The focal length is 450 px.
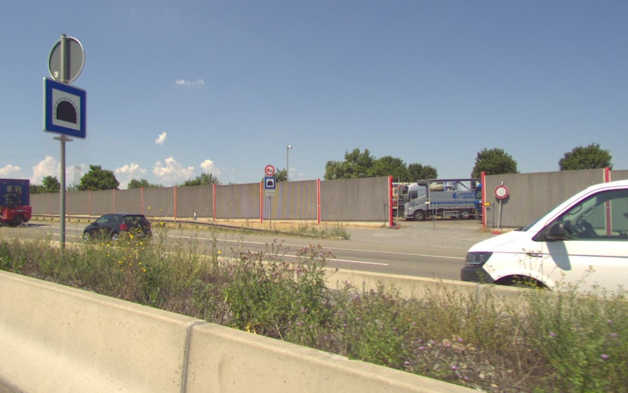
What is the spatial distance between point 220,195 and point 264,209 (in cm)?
556

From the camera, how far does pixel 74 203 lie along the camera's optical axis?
5789 centimetres

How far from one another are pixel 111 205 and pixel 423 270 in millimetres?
48639

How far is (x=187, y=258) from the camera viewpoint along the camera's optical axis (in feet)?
46.7

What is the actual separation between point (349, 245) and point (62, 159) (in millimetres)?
15525

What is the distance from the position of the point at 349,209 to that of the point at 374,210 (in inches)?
78.9

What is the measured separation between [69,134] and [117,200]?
4868 centimetres

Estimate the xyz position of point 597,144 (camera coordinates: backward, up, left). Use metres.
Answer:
(-70.62, 7.29, -40.82)

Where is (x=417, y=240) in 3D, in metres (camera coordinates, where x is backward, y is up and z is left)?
(-24.51, -2.26, -5.39)

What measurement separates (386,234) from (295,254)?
12.3 m

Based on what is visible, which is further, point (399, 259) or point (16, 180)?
point (16, 180)

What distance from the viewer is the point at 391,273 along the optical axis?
38.2 feet

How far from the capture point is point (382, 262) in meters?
14.2

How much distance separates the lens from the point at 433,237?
25818 mm

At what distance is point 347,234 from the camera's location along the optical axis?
2498 cm

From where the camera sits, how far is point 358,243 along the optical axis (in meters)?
22.4

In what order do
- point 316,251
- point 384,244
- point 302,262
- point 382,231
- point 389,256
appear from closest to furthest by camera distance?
point 302,262 < point 389,256 < point 316,251 < point 384,244 < point 382,231

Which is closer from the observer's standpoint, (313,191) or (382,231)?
(382,231)

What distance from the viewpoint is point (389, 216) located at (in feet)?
105

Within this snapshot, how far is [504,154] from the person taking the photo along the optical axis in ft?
254

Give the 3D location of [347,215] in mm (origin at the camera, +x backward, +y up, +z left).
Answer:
(-33755, -1332, -2425)

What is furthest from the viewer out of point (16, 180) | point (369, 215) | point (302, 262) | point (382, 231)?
point (16, 180)

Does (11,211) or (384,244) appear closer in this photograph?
(384,244)
